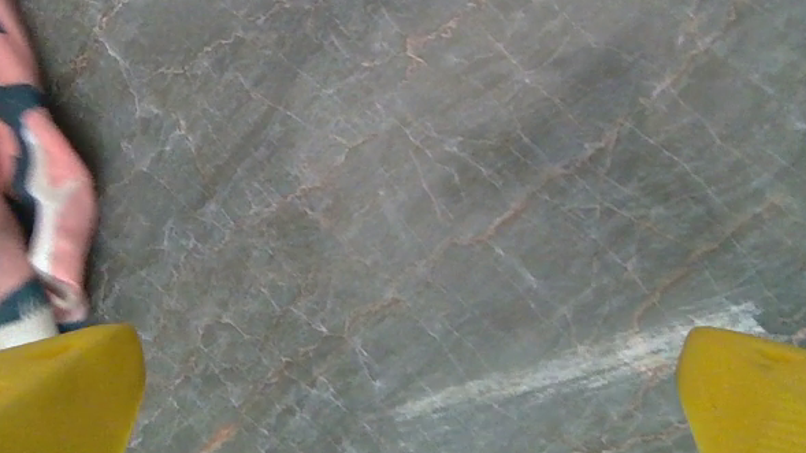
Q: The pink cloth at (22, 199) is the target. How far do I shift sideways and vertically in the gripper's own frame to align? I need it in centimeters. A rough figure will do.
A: The gripper should go 17cm to the left and 5cm down.
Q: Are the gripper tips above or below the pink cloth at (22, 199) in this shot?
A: The gripper tips appear below the pink cloth at (22, 199) in the shot.
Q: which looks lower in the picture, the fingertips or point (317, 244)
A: The fingertips are lower in the picture.
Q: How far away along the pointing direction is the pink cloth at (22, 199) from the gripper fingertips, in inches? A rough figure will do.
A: Close to 5in.
